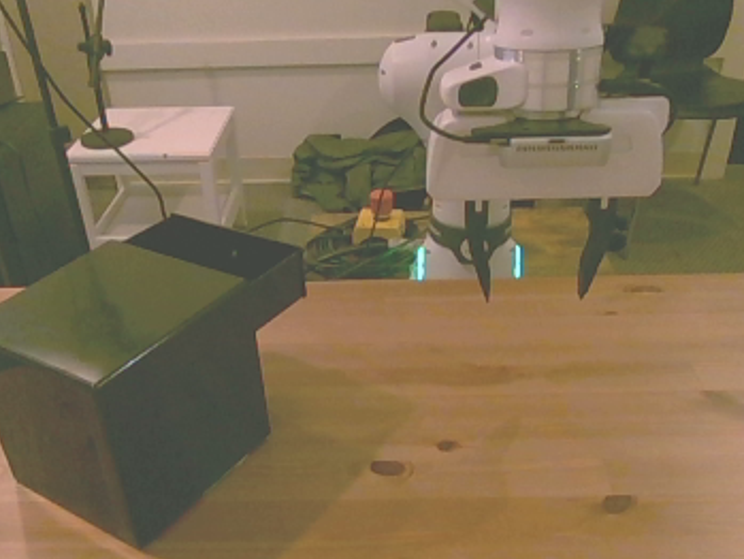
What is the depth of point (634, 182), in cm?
69.5
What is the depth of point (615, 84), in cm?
67.5
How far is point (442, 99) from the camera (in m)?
0.67
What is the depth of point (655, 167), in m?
0.69
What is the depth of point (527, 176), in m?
0.70
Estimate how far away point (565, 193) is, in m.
0.70
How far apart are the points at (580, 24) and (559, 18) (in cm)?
1.8
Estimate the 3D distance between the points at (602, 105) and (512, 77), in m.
0.09
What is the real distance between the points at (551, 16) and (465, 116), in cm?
9.8
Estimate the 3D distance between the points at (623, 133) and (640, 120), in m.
0.02
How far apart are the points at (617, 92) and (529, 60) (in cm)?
8.9
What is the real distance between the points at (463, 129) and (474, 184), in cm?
5.0
